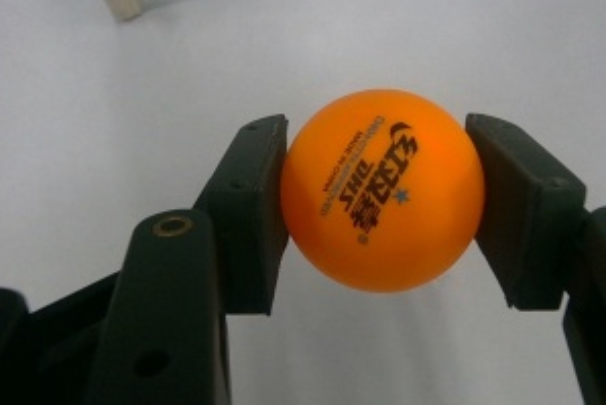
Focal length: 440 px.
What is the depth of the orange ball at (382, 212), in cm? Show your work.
True size ≈ 4.1 cm
Edges: (382, 90), (382, 290)
Size in pixels = 290 - 90 = 200 px
Depth = focal length · true size / size in pixels = 440 · 4.1 / 200 = 9.0 cm
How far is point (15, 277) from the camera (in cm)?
15.9
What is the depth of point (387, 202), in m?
0.084
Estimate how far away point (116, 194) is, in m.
0.163
